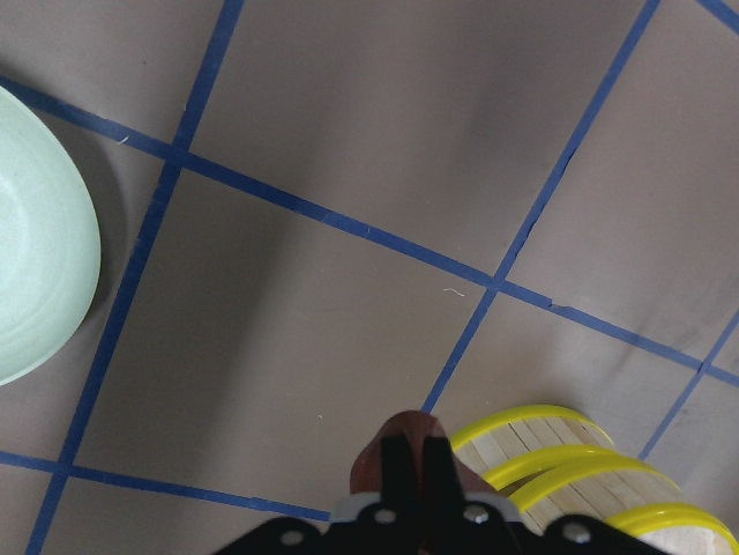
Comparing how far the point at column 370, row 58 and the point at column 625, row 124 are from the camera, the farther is the point at column 625, row 124.
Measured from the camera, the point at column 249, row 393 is 0.390m away.
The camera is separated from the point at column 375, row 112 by 0.339m.
